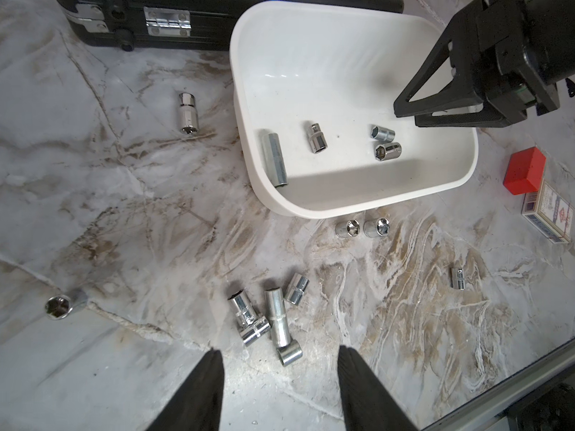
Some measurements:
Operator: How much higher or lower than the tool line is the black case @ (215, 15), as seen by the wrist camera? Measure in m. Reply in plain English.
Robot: In the gripper's frame, the black case sits relative to its pointing line, up or down, at 0.140 metres up.
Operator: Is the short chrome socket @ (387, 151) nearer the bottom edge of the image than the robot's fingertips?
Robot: No.
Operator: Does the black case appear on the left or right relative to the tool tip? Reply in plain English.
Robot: The black case lies to the gripper's left.
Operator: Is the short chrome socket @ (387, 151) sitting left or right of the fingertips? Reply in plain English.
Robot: The short chrome socket @ (387, 151) is positioned to the gripper's right.
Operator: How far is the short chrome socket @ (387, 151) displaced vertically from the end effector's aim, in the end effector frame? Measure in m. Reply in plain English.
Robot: From the hand camera's perspective, the short chrome socket @ (387, 151) is offset from the gripper centerline by 0.032 metres up.
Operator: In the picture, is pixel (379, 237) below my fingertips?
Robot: No.
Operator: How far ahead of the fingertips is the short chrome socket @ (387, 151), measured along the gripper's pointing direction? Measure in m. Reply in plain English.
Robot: The along-axis distance from the fingertips to the short chrome socket @ (387, 151) works out to 0.218 metres.
